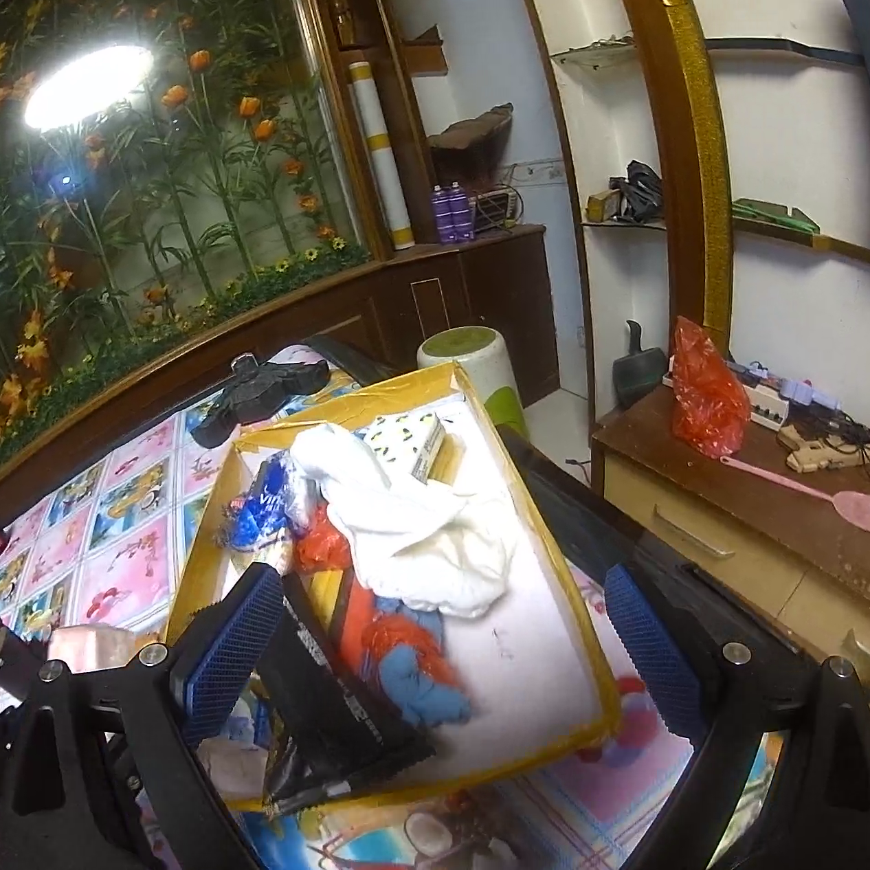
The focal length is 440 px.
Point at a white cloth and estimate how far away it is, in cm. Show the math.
Location: (427, 545)
Endpoints: (366, 587), (416, 480)
Span in the image = √((416 - 366)² + (587 - 480)²) = 118 px
True span ≈ 6.6 cm
Depth = focal length × true span / span in the image = 440 × 6.6 / 118 = 24.6 cm
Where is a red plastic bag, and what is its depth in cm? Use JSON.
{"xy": [710, 400], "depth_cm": 86.4}
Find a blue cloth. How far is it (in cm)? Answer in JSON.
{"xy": [427, 704], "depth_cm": 17.2}
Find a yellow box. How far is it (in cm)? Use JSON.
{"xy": [507, 700], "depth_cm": 18.3}
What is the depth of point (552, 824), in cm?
13.6
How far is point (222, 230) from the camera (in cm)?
120.4
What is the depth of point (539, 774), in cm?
15.7
